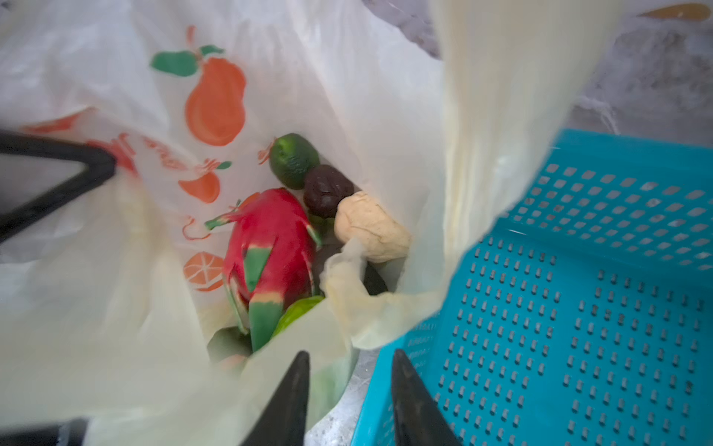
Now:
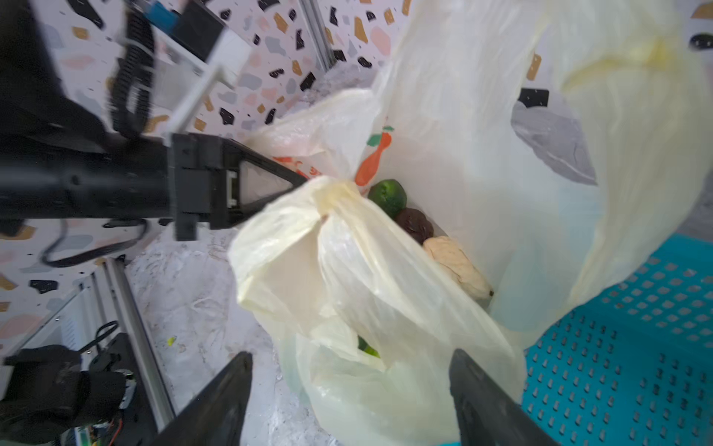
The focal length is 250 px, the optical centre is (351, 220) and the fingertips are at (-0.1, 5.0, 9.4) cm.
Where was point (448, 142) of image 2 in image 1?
[306, 60]
